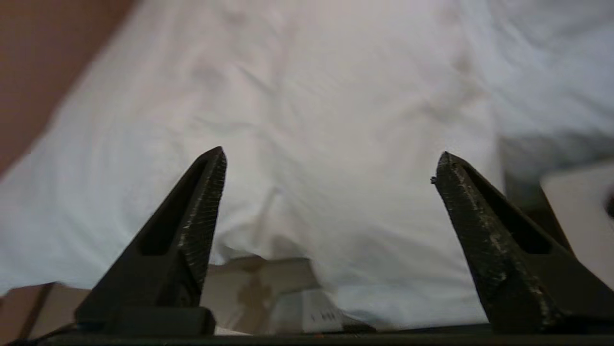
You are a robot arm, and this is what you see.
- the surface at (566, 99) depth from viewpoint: 42 cm
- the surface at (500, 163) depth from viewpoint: 46 cm
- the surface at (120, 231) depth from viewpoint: 72 cm
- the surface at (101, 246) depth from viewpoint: 74 cm
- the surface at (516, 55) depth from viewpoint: 45 cm
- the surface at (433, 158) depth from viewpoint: 48 cm
